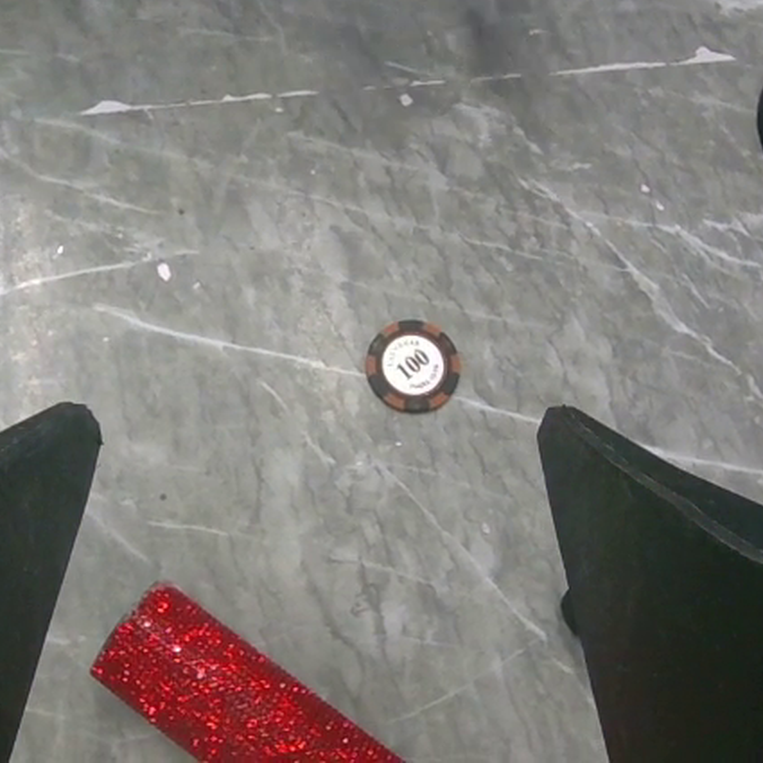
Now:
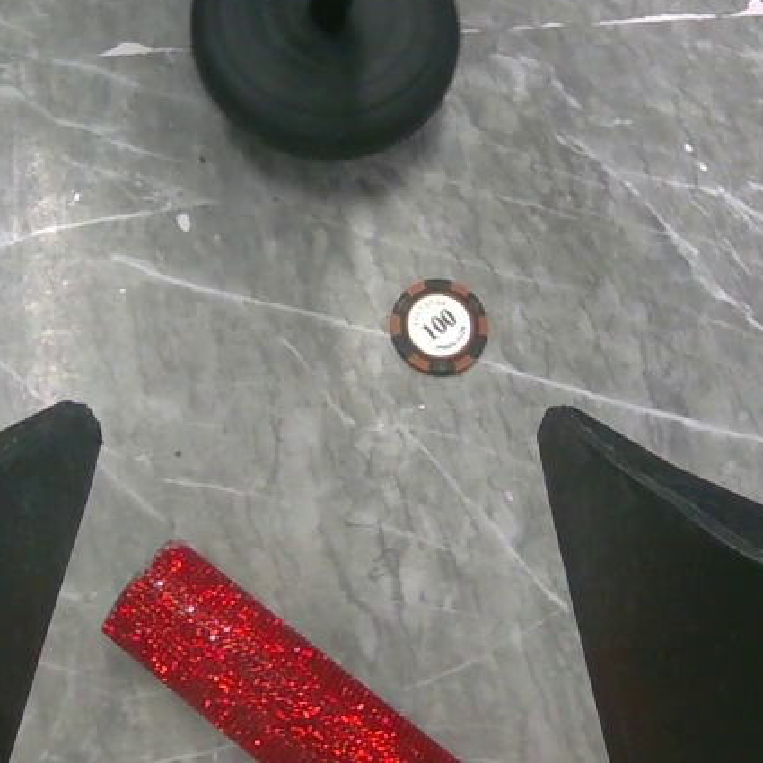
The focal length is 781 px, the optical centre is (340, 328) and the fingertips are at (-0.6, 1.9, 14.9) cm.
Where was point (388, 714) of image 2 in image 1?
[374, 747]
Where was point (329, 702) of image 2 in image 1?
[314, 737]
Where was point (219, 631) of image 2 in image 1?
[206, 669]
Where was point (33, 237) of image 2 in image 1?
[18, 290]
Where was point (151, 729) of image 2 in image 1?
out of view
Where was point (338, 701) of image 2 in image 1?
[323, 735]
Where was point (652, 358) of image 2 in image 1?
[618, 390]
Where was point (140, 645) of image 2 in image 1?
[128, 686]
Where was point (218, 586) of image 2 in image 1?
[203, 625]
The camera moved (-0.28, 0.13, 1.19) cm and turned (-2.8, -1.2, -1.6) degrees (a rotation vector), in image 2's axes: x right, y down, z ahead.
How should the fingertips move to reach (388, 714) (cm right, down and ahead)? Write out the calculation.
Same point in image 1: (374, 747)
Lens distortion: small
Corrected for the turn = (374, 747) rotated by (2.8, 1.2, 1.6) degrees = (378, 700)
Shift in y = 700 - 714 = -14 px
Pixels from centre = 700 - 328 = 372 px
Depth = (focal length * move down - pixels from centre * move ahead) / shift = (781 * 0.13 - 372 * 1.19) / (-14) = (101.53 - 442.68) / (-14) = -341.15 / (-14) = 24.4 cm
Right of the camera = (x - centre x) * depth / focal length = (388 - 340) * 24.4 / 781 = 1.5 cm
Down from the camera = (y - centre y) * depth / focal length = (714 - 328) * 24.4 / 781 = 12.1 cm
Offset = (right, down, depth) - fingertips = (1.5, 12.1, 24.4) - (-0.6, 1.9, 14.9) = (2.1, 10.2, 9.5) cm
Between the fingers? no
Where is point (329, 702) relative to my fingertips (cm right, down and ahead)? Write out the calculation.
Same point in image 1: (314, 737)
Lens distortion: small
Corrected for the turn = (314, 737) rotated by (2.8, 1.2, 1.6) degrees = (320, 689)
Shift in y = 689 - 702 = -13 px
Pixels from centre = 689 - 328 = 361 px
Depth = (focal length * move down - pixels from centre * move ahead) / shift = (781 * 0.13 - 361 * 1.19) / (-13) = (101.53 - 429.59) / (-13) = -328.06 / (-13) = 25.2 cm
Right of the camera = (x - centre x) * depth / focal length = (329 - 340) * 25.2 / 781 = -0.4 cm
Down from the camera = (y - centre y) * depth / focal length = (702 - 328) * 25.2 / 781 = 12.1 cm
Offset = (right, down, depth) - fingertips = (-0.4, 12.1, 25.2) - (-0.6, 1.9, 14.9) = (0.2, 10.2, 10.3) cm
Between the fingers? no
